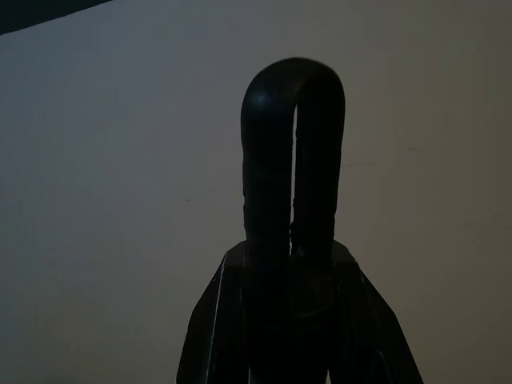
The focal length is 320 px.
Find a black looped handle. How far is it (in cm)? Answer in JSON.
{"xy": [318, 174], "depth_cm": 6.7}
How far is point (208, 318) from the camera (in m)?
0.066
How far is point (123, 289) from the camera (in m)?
0.382
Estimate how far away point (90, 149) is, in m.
0.335
